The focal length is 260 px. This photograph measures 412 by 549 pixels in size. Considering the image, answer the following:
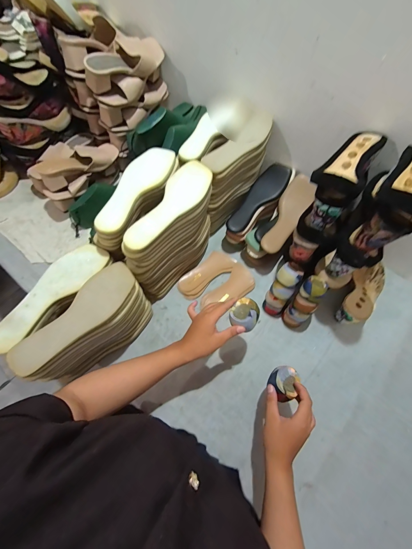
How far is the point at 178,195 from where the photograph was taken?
0.52 meters

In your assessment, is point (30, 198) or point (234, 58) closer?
point (234, 58)

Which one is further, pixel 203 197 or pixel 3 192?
pixel 3 192

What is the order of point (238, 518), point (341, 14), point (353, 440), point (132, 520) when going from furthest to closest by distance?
point (353, 440), point (341, 14), point (238, 518), point (132, 520)

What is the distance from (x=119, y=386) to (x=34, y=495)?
234 mm

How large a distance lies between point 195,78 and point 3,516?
0.93 meters

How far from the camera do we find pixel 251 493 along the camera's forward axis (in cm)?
47.9

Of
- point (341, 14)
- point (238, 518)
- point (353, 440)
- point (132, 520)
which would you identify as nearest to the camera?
point (132, 520)

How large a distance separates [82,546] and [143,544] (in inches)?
1.61

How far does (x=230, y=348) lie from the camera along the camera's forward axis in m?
0.61

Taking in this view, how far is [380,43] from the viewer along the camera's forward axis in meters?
0.48

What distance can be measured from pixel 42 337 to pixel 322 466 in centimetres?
57.5

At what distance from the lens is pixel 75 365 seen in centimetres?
51.0

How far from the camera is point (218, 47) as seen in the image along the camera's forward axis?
633 millimetres

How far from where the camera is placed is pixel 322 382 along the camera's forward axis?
0.58 meters

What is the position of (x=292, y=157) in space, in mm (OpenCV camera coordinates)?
(225, -306, 679)

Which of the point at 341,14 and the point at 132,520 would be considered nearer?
the point at 132,520

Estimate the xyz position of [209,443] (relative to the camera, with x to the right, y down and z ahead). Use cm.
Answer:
(0.7, 34.0, 52.1)

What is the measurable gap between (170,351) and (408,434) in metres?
0.52

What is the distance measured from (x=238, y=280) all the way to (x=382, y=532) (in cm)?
54.8

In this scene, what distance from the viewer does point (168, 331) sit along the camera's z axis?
2.078 ft

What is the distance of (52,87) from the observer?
746mm

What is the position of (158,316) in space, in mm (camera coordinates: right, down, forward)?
(-120, 105, 650)
